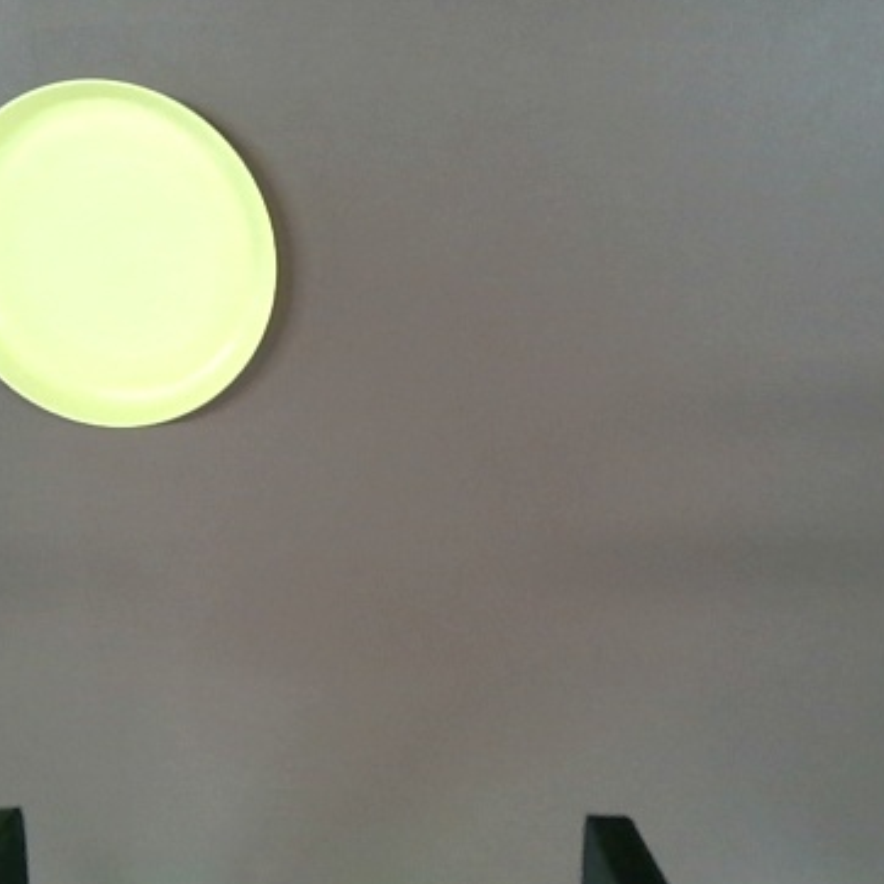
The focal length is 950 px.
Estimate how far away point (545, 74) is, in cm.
49.4
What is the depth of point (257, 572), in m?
0.59
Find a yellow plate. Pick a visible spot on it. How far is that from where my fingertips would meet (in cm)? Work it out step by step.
Where the fingertips would meet: at (315, 838), depth ≈ 16.4 cm
Yellow plate: at (108, 260), depth ≈ 52.9 cm
Forward = object depth - fingertip depth = 52.9 - 16.4 = 36.5 cm
Right of the fingertips ≈ -14.0 cm
Down from the fingertips ≈ -19.1 cm
Straight-line distance = √(forward² + right² + down²) = √(36.5² + (-14.0)² + (-19.1)²) = 43.5 cm
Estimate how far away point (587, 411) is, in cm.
55.4
